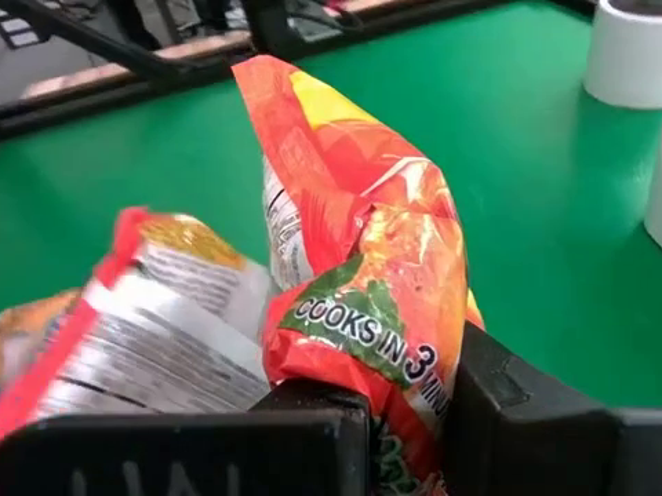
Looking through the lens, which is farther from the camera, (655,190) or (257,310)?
(655,190)

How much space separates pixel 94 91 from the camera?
0.594 meters

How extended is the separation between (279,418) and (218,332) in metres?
0.103

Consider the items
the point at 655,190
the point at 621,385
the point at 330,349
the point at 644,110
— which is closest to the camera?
the point at 330,349

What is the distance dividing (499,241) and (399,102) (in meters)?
0.223

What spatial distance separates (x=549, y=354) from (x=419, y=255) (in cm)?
19.3

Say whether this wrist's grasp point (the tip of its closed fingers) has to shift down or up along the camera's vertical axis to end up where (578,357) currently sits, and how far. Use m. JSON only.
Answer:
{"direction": "down", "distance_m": 0.040}

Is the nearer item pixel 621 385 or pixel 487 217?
pixel 621 385

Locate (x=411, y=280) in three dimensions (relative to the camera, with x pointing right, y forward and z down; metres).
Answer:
(0.014, 0.074, 0.005)

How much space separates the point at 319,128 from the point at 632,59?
0.365 metres

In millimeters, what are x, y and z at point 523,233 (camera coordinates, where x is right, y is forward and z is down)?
(132, 296, -10)

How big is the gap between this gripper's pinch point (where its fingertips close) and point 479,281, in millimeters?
183

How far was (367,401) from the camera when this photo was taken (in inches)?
2.45

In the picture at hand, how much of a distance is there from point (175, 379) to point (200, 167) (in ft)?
1.142

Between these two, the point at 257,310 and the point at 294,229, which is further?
the point at 257,310

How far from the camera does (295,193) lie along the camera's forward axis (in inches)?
3.94

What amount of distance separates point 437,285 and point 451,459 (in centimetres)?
3.0

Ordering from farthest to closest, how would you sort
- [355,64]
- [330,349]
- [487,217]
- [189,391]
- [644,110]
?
[355,64]
[644,110]
[487,217]
[189,391]
[330,349]

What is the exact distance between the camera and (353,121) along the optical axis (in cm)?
10.5

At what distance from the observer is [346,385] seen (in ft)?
0.210

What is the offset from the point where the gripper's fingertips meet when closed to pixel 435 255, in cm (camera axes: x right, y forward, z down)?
(0.0, -3.0, -1.6)

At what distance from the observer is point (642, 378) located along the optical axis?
0.695 ft

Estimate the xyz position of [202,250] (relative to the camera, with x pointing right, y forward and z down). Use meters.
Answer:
(-0.041, 0.147, 0.001)

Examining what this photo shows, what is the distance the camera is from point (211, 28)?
64.9cm

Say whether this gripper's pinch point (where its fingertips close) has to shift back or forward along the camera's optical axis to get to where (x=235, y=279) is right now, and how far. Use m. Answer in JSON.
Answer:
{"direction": "forward", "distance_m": 0.037}

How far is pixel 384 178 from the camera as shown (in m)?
0.092

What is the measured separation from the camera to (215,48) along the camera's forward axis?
0.600 m
